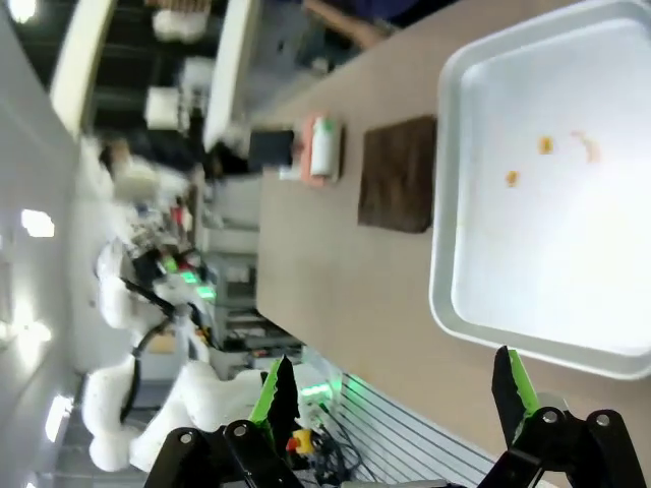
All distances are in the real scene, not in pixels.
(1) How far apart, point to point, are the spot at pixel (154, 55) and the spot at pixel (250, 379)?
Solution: 6.1 m
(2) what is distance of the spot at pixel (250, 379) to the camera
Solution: 0.9 m
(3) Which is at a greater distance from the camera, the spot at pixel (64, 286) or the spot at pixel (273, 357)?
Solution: The spot at pixel (64, 286)
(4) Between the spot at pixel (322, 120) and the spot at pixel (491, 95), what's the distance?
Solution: 0.3 m
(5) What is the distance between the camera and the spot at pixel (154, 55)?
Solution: 5.1 m
